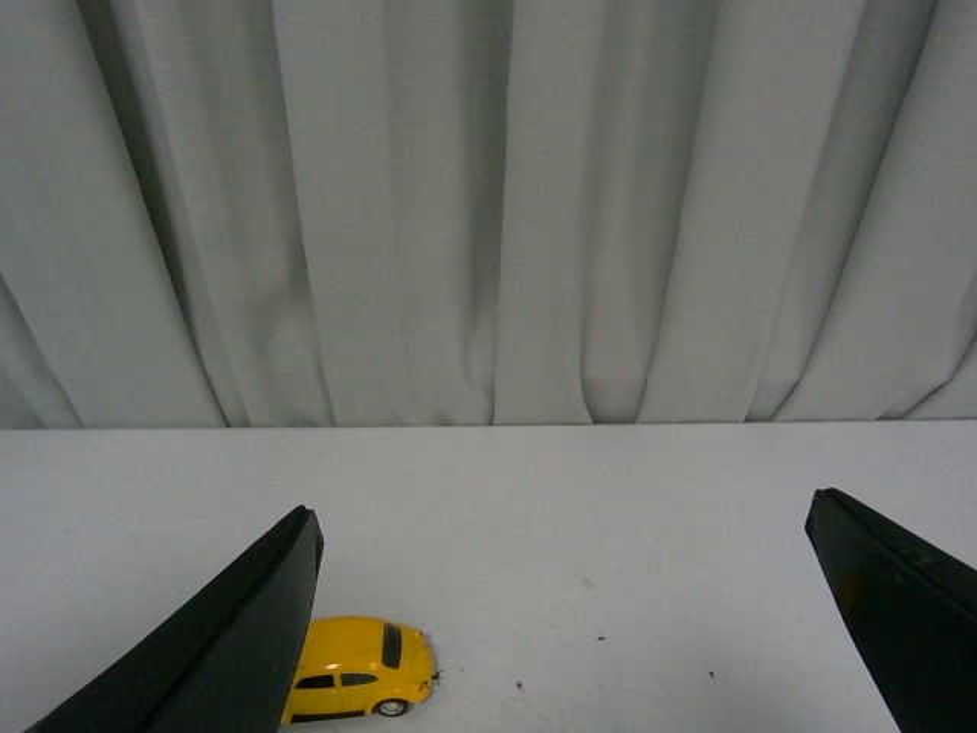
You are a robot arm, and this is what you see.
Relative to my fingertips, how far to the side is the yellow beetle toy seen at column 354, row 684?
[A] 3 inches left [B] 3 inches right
A
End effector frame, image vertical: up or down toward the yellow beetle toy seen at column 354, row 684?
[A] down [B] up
A
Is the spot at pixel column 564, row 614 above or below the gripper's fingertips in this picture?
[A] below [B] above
A
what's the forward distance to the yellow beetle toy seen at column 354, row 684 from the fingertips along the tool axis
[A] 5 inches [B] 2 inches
A
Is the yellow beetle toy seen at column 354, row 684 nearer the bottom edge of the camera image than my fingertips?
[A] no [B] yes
B
